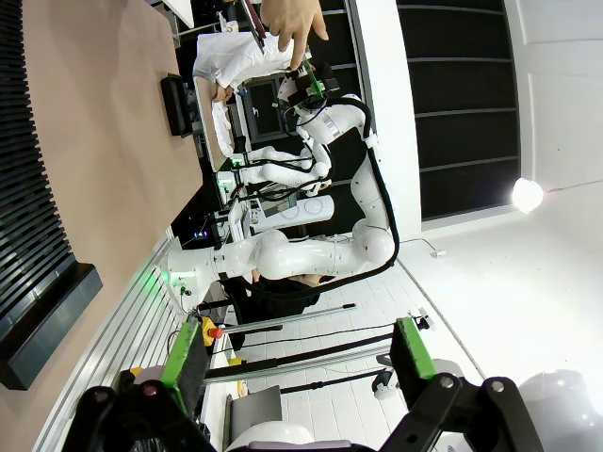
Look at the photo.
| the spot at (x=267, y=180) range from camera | 217.4 centimetres. |
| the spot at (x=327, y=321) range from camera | 385.1 centimetres. |
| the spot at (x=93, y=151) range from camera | 44.3 centimetres. |
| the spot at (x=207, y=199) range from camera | 204.8 centimetres. |
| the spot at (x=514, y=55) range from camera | 434.4 centimetres. |
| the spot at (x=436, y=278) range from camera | 410.3 centimetres. |
